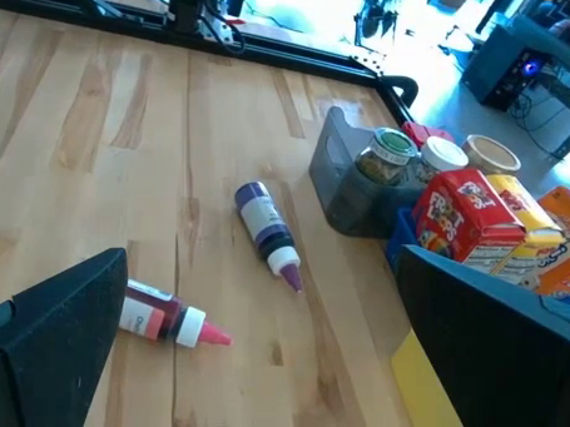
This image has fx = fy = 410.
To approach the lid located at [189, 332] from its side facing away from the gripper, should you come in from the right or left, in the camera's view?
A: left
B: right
A
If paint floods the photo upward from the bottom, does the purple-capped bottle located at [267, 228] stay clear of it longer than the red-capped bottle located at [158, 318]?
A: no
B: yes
B
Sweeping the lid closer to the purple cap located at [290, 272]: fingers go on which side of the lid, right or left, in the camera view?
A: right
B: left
B
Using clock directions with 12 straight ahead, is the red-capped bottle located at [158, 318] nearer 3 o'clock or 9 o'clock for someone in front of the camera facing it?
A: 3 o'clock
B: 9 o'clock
A
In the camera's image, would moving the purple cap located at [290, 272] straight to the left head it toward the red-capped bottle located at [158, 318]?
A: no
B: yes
B
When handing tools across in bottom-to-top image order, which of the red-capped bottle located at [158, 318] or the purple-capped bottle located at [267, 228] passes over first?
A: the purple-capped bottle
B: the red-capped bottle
B
